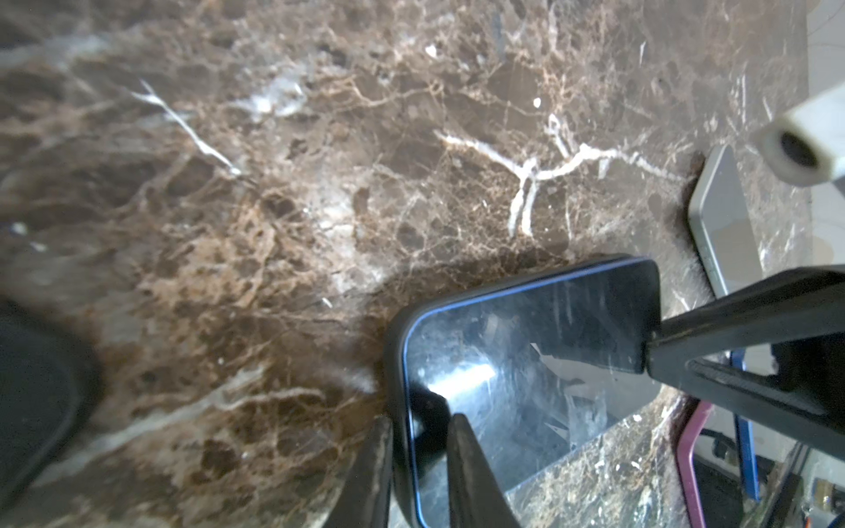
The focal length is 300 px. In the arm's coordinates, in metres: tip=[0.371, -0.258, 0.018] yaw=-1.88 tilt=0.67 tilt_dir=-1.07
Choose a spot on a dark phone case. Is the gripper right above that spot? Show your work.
Dark phone case: at (403, 321)
Spot straight below the gripper: (415, 434)
Error right in the image ≈ -0.005 m
Error up in the image ≈ 0.034 m
Image right, in the arm's axes = (cos(yaw), sin(yaw)) = (cos(-1.88), sin(-1.88)) = (-0.304, -0.953)
Image up, in the arm's axes = (-sin(yaw), cos(yaw)) = (0.953, -0.304)
Move = error right × image right + error up × image up = -0.005 × (-0.304, -0.953) + 0.034 × (0.953, -0.304) = (0.034, -0.006) m
Target = tip + move = (0.371, -0.258) + (0.034, -0.006) = (0.405, -0.264) m
Distance to move = √(0.034² + (-0.006)²) = 0.035 m
Lined up (within 0.02 m)? 0.035 ≥ 0.02, so no
